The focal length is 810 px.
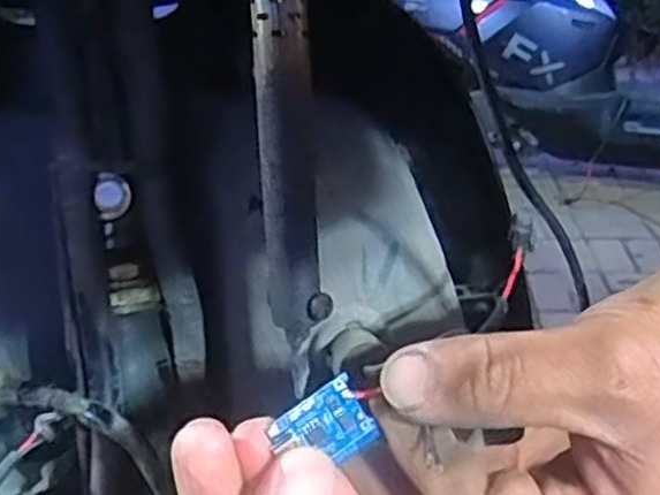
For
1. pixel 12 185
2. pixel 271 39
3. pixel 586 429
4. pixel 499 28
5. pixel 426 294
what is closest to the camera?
pixel 271 39

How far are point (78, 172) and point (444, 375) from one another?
7.43 inches

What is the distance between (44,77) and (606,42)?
6.922 feet

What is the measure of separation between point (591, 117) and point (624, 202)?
1.105ft

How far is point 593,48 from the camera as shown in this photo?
222.5 centimetres

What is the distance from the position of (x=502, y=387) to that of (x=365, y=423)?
0.140 ft

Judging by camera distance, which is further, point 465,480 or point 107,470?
point 107,470

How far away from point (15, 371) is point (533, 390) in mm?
292

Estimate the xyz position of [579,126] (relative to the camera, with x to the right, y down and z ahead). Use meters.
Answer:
(0.668, -0.325, 2.145)

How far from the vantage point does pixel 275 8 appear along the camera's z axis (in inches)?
6.76

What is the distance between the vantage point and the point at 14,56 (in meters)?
0.368

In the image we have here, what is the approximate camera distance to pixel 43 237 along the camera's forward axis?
431 millimetres

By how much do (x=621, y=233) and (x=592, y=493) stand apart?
209.0 cm

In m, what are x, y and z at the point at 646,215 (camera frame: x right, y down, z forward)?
(0.913, -0.091, 2.310)

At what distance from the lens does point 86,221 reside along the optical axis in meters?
0.332

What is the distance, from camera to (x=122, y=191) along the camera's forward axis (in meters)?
0.342

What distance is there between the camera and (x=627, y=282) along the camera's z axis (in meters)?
2.000

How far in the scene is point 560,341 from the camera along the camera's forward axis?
198mm

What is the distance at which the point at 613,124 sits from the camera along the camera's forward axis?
213.2cm

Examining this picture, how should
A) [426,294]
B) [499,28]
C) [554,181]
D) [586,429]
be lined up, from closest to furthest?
[586,429] < [426,294] < [499,28] < [554,181]

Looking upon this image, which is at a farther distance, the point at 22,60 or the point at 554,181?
the point at 554,181

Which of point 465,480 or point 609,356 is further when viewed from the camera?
point 465,480

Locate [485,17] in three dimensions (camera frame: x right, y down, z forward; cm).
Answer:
(41.2, -60.9, 212.9)
